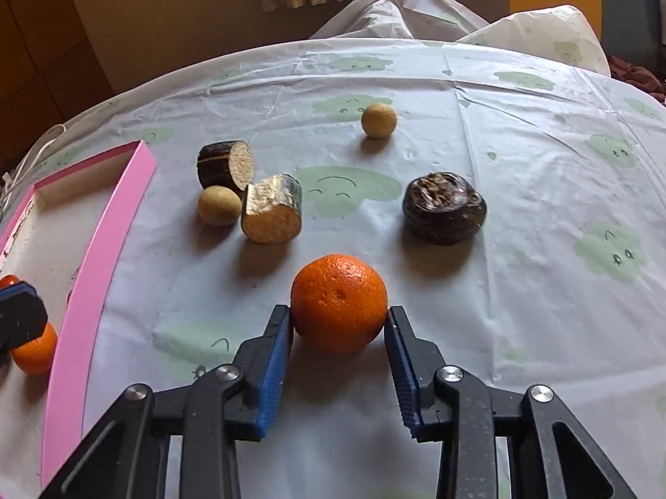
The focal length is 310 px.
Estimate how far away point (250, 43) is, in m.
1.065
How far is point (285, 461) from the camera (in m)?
0.097
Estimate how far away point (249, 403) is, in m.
0.069
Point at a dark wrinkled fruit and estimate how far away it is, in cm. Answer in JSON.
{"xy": [445, 211], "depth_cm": 14.0}
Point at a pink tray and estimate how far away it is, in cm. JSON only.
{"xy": [74, 229], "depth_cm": 20.4}
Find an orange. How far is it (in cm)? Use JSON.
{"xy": [338, 300], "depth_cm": 10.3}
